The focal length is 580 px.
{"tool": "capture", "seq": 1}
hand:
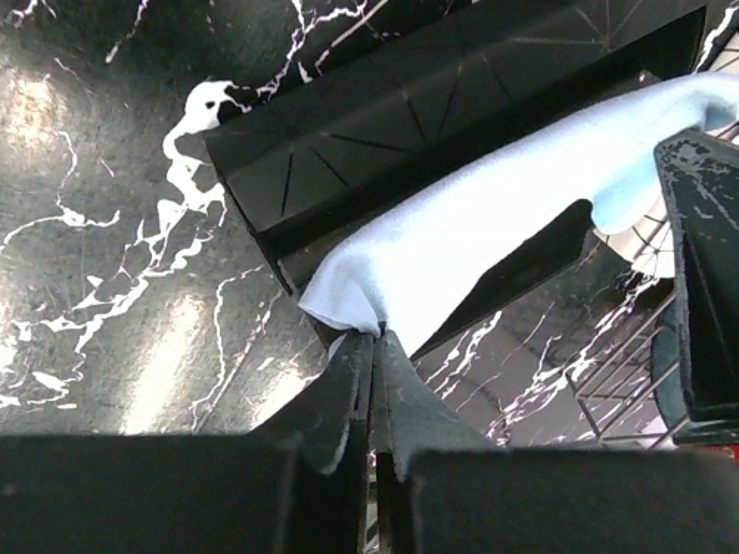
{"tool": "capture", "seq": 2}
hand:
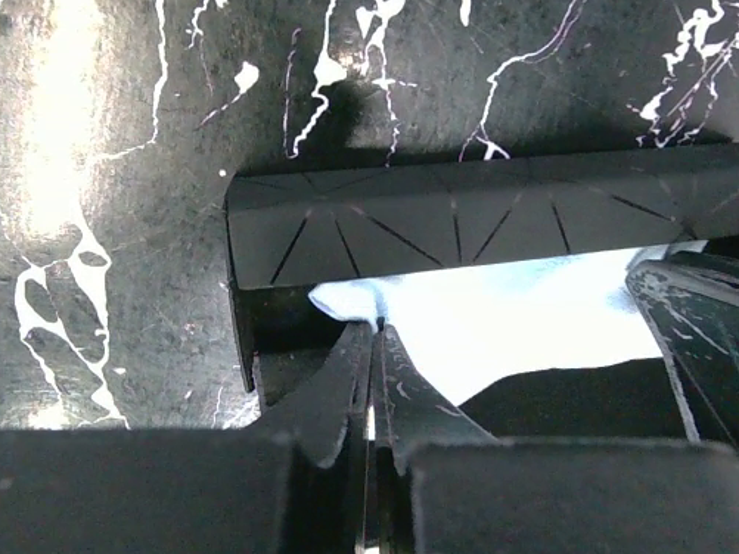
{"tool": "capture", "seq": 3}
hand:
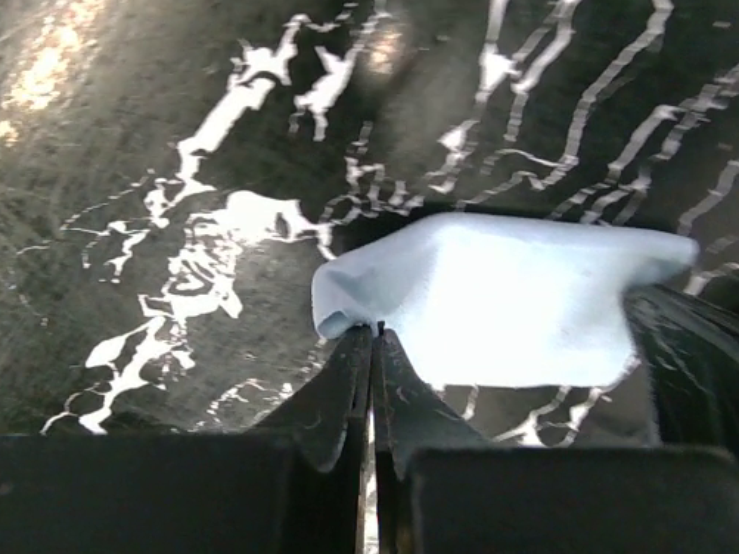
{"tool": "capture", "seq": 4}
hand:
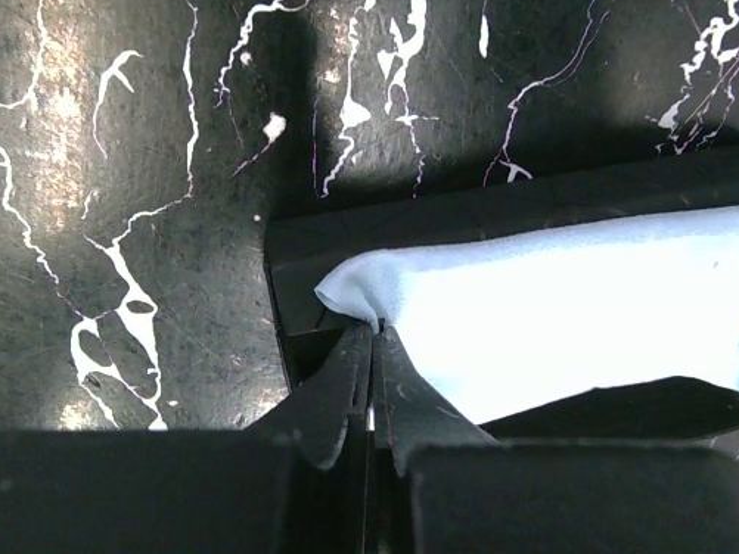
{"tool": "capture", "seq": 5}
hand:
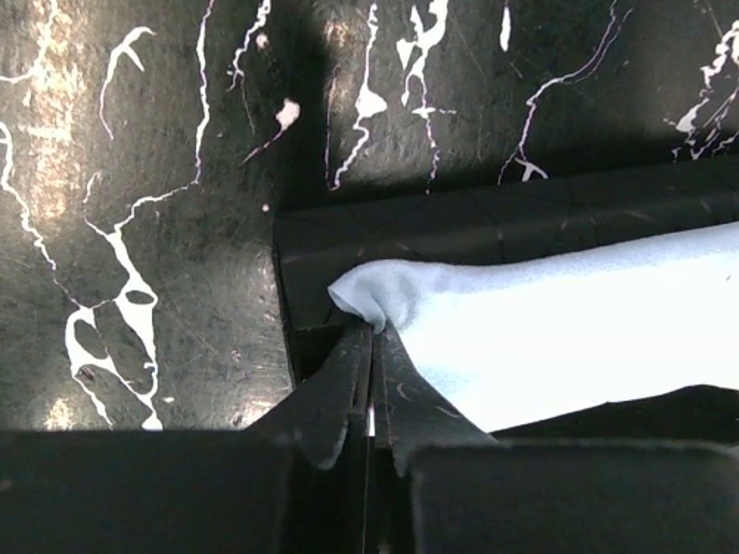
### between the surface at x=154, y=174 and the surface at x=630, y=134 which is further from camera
surface at x=630, y=134

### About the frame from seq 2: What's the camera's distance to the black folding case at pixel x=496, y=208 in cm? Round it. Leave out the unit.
14

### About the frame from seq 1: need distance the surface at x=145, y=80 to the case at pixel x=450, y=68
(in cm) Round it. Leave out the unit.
8

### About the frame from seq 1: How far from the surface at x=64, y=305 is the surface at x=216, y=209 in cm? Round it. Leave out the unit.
6

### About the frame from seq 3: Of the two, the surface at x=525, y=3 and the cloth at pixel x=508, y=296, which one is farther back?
cloth at pixel x=508, y=296

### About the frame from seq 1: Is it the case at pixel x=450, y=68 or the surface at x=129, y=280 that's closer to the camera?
case at pixel x=450, y=68

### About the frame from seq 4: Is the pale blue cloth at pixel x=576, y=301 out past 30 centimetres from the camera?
Nope.

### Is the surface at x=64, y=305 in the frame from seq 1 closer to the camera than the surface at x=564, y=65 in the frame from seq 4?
Nope.

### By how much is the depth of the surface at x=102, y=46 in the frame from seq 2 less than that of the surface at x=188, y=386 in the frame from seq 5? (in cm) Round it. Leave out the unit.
4

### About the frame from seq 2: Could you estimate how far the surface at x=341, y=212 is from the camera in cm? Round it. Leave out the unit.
14

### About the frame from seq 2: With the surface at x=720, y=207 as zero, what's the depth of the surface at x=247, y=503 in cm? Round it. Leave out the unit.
-12

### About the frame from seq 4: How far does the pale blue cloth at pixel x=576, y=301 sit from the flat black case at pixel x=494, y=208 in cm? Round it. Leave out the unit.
3

